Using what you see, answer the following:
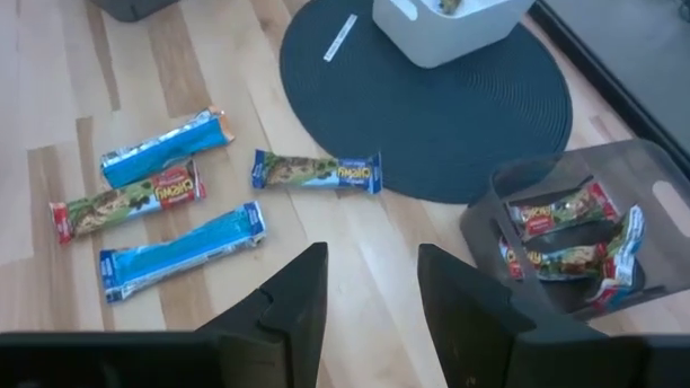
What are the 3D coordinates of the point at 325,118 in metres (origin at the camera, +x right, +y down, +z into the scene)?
(-0.023, -0.084, 0.414)

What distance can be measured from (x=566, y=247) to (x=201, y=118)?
1.279 feet

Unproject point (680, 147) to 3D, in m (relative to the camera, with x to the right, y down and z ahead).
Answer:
(0.411, -0.057, 0.452)

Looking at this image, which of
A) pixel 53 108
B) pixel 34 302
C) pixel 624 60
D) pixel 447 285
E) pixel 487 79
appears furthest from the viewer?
pixel 624 60

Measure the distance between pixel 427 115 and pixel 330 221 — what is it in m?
0.18

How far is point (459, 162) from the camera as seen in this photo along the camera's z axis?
41.3 cm

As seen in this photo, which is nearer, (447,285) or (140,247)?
(447,285)

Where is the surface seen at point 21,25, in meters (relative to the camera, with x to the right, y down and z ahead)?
(-0.373, -0.194, 0.413)

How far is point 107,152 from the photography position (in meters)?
0.36

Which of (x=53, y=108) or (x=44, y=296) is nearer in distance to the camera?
(x=44, y=296)

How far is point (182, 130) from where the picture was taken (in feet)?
1.14

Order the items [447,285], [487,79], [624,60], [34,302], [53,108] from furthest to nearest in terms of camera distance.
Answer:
[624,60] > [487,79] > [53,108] > [34,302] > [447,285]

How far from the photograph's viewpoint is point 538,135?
1.473ft

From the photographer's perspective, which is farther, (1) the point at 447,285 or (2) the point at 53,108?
(2) the point at 53,108

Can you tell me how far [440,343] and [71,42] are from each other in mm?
514

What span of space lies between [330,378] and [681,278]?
324 mm

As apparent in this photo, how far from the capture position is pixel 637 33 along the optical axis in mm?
595

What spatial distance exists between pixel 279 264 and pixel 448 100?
28.6 cm

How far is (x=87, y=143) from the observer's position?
1.173 feet

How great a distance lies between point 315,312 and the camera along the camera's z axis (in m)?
0.08

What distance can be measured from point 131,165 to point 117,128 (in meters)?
0.07

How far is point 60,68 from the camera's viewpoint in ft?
1.29

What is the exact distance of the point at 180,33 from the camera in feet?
1.45
